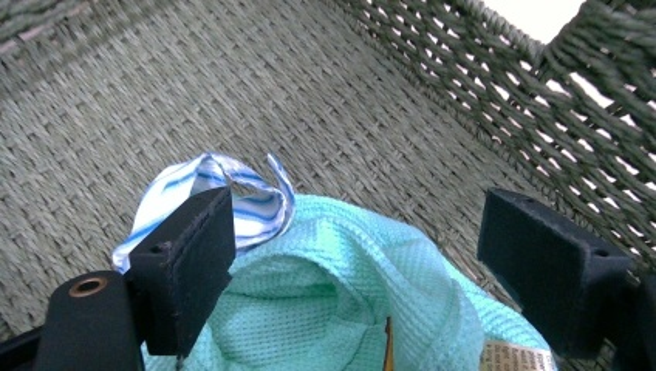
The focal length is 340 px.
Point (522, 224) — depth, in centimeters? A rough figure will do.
8 cm
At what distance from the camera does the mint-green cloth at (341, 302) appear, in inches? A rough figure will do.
6 in
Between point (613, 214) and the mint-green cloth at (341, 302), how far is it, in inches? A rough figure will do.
5 in
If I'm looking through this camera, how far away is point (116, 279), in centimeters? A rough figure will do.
6 cm
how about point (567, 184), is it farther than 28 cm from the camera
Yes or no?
no
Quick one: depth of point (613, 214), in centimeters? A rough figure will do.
16 cm
